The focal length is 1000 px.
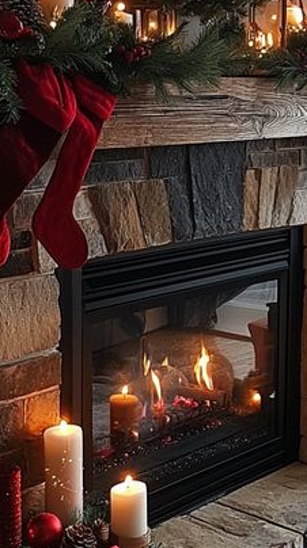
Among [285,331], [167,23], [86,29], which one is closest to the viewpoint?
[86,29]

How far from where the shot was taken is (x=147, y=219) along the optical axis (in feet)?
9.05

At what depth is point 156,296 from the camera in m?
2.92

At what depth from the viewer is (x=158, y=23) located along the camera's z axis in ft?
9.25

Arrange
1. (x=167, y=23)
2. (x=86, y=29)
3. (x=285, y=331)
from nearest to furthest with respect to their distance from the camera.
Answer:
(x=86, y=29)
(x=167, y=23)
(x=285, y=331)

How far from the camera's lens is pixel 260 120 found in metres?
2.95

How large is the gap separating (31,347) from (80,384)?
0.90ft

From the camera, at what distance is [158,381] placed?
3.12 meters

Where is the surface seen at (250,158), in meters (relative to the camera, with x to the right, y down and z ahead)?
(0.30, -0.36, 3.08)

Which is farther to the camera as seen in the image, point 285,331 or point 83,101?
point 285,331

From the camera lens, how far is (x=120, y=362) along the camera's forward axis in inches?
116

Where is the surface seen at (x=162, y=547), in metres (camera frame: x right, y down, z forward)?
(0.02, 0.72, 2.63)

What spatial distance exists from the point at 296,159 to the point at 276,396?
2.74ft

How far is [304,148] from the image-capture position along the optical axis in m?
3.30

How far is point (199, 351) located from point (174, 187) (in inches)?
25.9

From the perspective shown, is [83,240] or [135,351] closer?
[83,240]

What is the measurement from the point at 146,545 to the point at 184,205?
949 mm

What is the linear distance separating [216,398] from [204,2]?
4.22ft

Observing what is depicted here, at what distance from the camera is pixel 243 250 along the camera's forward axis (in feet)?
10.5

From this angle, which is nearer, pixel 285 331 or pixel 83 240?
pixel 83 240

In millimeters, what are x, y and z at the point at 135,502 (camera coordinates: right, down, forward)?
(-46, 585, 2553)

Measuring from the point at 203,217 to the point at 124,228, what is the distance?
1.04ft

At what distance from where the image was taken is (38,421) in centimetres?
259
